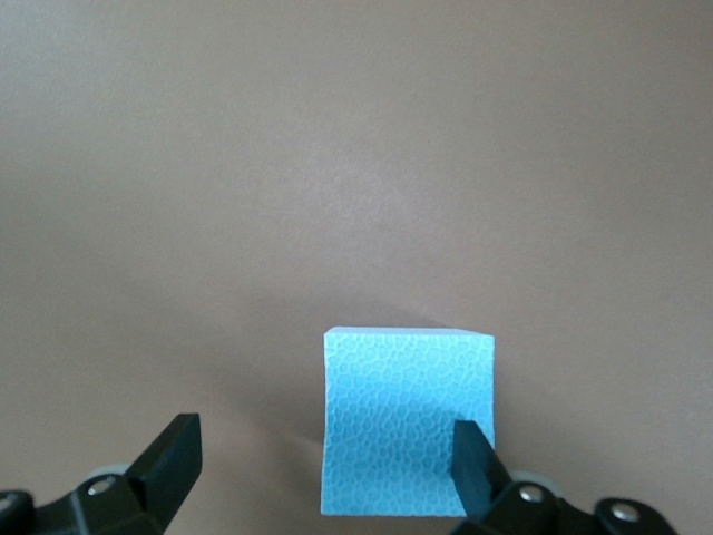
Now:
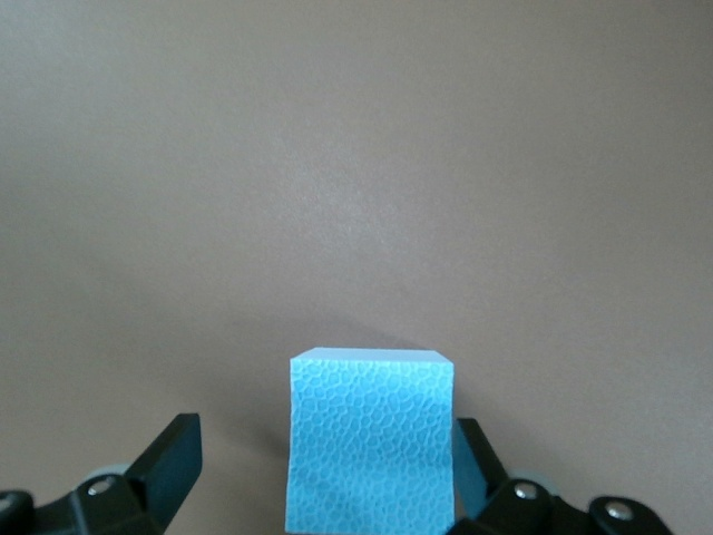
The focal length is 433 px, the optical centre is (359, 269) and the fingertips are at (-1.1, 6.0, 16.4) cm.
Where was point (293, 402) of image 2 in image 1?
[328, 379]
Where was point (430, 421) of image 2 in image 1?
[472, 396]
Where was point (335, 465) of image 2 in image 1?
[373, 443]
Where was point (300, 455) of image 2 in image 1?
[335, 434]
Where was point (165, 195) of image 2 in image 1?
[182, 176]
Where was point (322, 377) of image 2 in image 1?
[358, 352]
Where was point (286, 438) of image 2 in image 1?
[321, 417]
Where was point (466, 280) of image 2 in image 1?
[492, 247]
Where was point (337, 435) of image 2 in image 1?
[374, 412]
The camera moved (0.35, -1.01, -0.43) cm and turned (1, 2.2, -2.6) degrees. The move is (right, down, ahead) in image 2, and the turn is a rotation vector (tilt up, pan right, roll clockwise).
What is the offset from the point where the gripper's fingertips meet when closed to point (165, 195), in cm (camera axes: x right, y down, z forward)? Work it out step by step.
Match in image 1: (182, 176)
Lens distortion: small
With the camera's turn undone = (182, 176) rotated by (-1, -2.2, 2.6) degrees = (167, 174)
Parallax in y = 174 - 195 = -21 px
Pixels from centre = 174 - 269 = -95 px
Depth = (focal length * move down - pixels from centre * move ahead) / parallax = (433 * (-1.01) - (-95) * (-0.43)) / (-21) = (-437.33 - 40.85) / (-21) = -478.18 / (-21) = 22.8 cm
Right of the camera = (x - centre x) * depth / focal length = (165 - 359) * 22.8 / 433 = -10.2 cm
Down from the camera = (y - centre y) * depth / focal length = (195 - 269) * 22.8 / 433 = -3.9 cm
Offset = (right, down, depth) - fingertips = (-10.2, -3.9, 22.8) - (-1.1, 6.0, 16.4) = (-9.1, -9.9, 6.4) cm
Is that point where the fingertips would close? no
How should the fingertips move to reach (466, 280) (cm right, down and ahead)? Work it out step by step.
Match in image 1: (492, 247)
Lens distortion: small
With the camera's turn undone = (492, 247) rotated by (-1, -2.2, 2.6) degrees = (475, 260)
Parallax in y = 260 - 280 = -20 px
Pixels from centre = 260 - 269 = -9 px
Depth = (focal length * move down - pixels from centre * move ahead) / parallax = (433 * (-1.01) - (-9) * (-0.43)) / (-20) = (-437.33 - 3.87) / (-20) = -441.2 / (-20) = 22.1 cm
Right of the camera = (x - centre x) * depth / focal length = (466 - 359) * 22.1 / 433 = 5.5 cm
Down from the camera = (y - centre y) * depth / focal length = (280 - 269) * 22.1 / 433 = 0.6 cm
Offset = (right, down, depth) - fingertips = (5.5, 0.6, 22.1) - (-1.1, 6.0, 16.4) = (6.6, -5.4, 5.7) cm
Is that point where the fingertips would close? no
